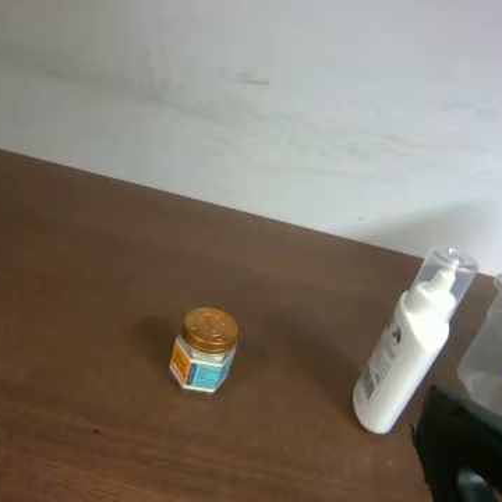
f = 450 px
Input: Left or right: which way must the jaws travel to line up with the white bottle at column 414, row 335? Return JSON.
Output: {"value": "right"}
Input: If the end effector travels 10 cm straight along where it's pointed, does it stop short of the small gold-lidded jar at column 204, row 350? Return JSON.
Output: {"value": true}
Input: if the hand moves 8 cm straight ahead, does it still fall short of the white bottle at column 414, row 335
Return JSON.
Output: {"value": true}
